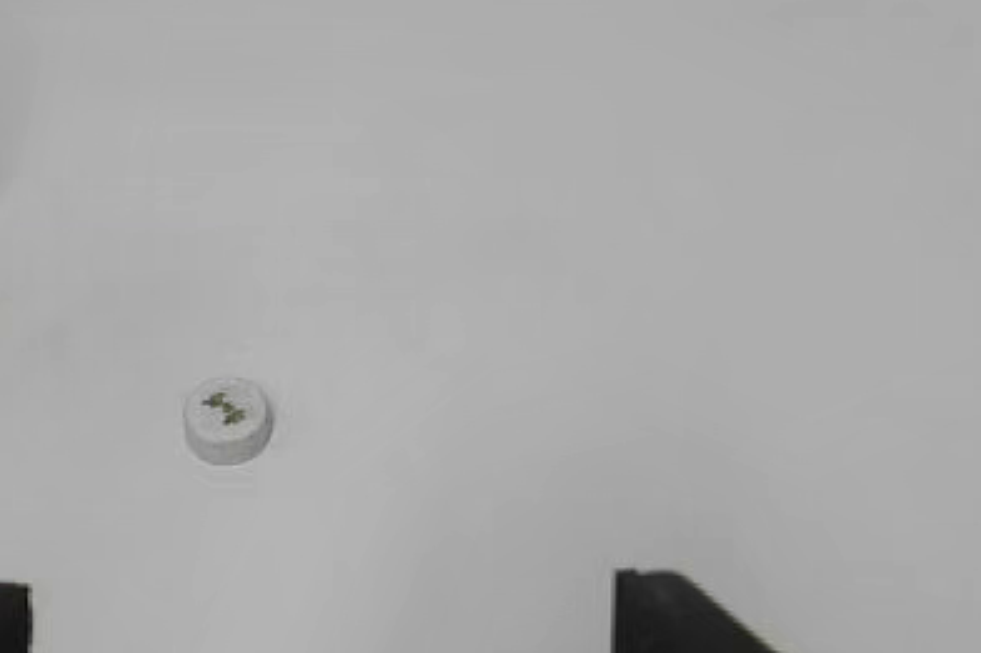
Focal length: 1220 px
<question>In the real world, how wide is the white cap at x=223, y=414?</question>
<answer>Around 2.9 cm, I'd say.</answer>
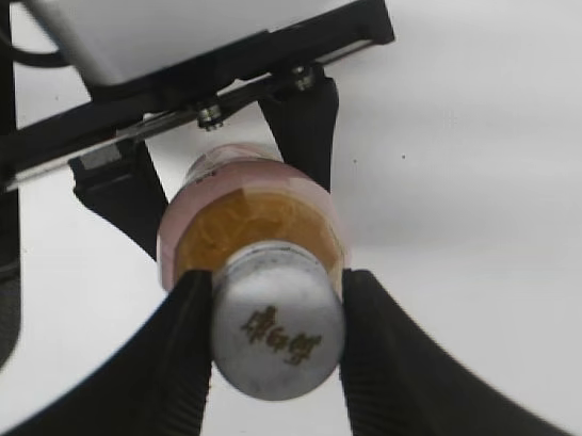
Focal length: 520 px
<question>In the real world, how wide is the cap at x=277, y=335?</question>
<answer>Around 2.6 cm, I'd say.</answer>
